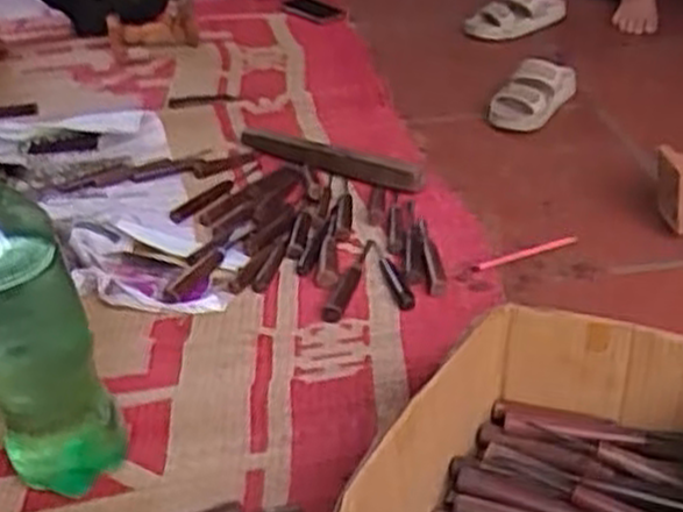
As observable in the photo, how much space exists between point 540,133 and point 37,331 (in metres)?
0.904

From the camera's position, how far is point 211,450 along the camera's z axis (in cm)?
88.9

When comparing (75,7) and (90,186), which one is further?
(75,7)

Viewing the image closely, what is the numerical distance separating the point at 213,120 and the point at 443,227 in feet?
1.515

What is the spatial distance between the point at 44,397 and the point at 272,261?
0.427m

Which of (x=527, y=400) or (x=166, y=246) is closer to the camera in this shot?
(x=527, y=400)

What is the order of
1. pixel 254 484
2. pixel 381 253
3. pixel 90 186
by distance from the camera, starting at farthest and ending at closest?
pixel 90 186 → pixel 381 253 → pixel 254 484

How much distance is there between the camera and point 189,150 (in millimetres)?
1454

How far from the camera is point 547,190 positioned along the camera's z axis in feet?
4.050

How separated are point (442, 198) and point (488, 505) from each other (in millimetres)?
598

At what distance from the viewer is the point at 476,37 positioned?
177.1 centimetres

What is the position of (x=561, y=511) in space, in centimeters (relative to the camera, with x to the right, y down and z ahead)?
(17.2, 19.9, 70.8)

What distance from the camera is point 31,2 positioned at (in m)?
1.863

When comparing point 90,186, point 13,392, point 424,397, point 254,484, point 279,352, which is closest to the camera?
point 424,397

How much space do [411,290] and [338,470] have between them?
0.971 feet

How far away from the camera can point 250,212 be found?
1239 mm

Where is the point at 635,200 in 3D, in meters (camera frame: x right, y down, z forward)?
(0.380, -0.071, 1.188)

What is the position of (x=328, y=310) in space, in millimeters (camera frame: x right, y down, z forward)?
(-13, 61, 1048)

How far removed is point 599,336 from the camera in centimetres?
77.0

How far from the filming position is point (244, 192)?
4.218 feet

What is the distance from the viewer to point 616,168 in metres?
1.312

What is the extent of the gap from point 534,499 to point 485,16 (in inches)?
47.36

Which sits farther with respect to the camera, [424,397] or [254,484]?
[254,484]
